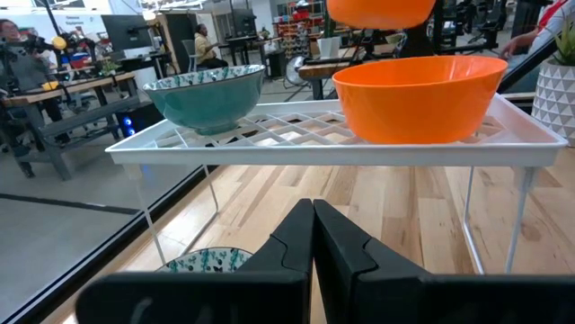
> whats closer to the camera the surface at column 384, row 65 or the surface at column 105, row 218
The surface at column 384, row 65.
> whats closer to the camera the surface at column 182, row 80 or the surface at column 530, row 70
The surface at column 182, row 80.
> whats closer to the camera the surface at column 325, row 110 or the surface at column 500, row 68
The surface at column 500, row 68.
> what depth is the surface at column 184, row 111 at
262 mm.
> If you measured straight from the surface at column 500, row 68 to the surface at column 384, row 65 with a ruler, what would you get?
104 mm.
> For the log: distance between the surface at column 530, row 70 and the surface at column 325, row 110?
619 mm.
